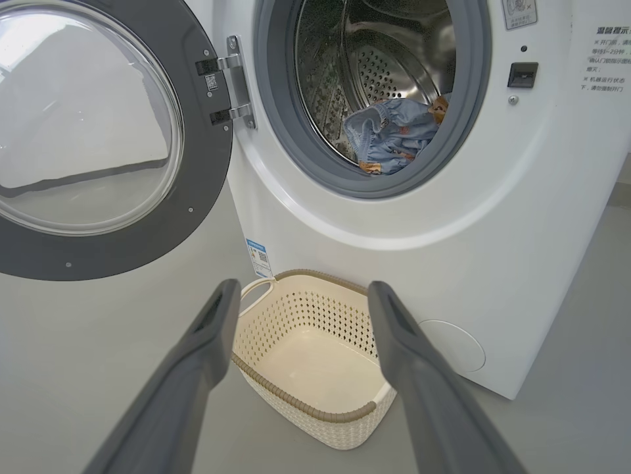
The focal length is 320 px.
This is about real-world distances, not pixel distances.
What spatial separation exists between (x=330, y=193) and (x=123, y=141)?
306 millimetres

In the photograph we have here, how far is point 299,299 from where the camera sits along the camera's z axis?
61.8cm

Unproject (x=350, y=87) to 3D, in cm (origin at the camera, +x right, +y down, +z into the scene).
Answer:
(7.7, -33.3, 72.2)

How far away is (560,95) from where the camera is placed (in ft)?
0.910

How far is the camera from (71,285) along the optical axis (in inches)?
33.15

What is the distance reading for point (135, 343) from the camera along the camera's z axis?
64.9cm

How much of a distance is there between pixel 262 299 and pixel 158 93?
14.23 inches

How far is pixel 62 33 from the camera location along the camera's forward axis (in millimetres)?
338

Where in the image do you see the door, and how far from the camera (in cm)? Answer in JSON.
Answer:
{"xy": [50, 118], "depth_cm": 35.9}

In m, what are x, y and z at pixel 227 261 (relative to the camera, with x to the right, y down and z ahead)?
(-0.242, 0.067, 0.871)

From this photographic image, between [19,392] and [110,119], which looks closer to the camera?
[110,119]

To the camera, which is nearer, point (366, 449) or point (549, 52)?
point (549, 52)

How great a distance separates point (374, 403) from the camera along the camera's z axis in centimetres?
35.3

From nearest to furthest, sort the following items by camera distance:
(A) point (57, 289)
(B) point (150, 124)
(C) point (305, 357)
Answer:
(B) point (150, 124) < (C) point (305, 357) < (A) point (57, 289)

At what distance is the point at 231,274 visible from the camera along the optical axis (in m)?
0.815

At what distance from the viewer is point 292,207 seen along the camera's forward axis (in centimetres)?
57.0

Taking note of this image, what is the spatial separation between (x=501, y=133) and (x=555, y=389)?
411mm

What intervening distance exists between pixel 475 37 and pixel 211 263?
2.490 feet

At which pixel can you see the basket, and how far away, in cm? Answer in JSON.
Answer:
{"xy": [308, 412], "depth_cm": 36.8}
